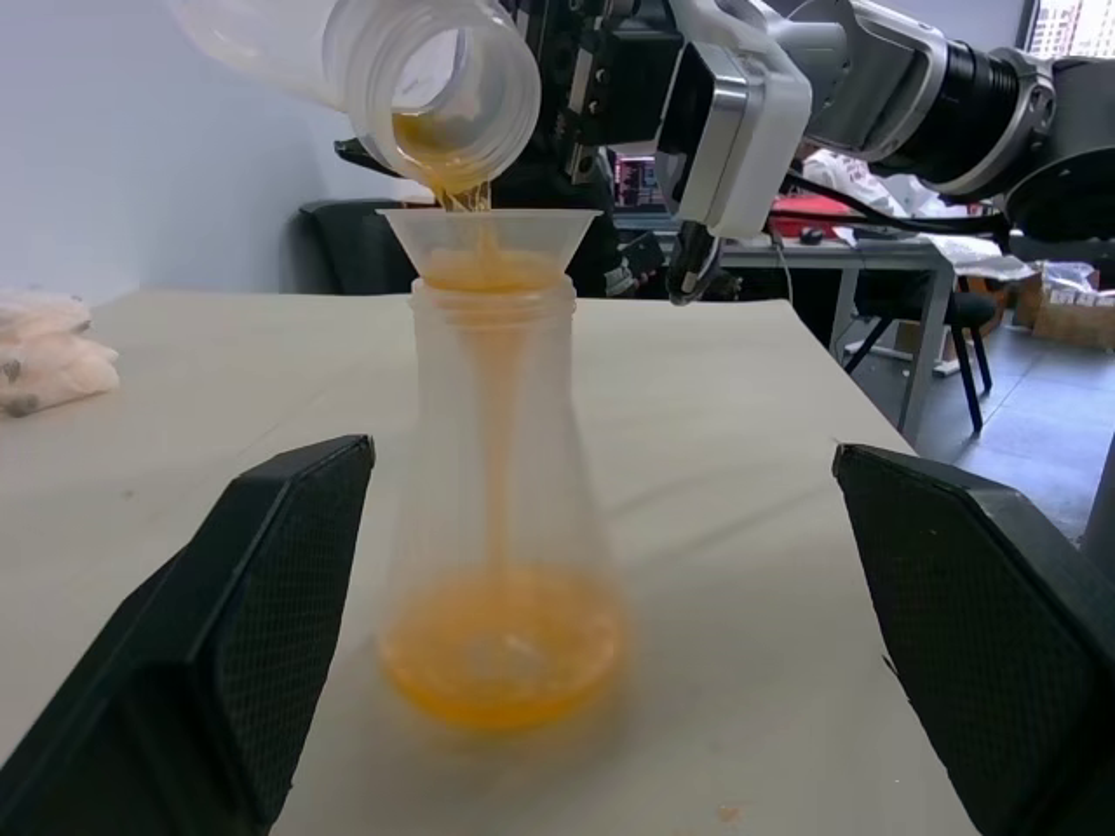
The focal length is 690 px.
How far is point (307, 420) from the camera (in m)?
0.458
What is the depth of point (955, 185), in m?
0.294
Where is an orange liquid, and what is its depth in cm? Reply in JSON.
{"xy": [459, 669], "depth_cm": 22.2}
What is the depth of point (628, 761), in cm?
19.8
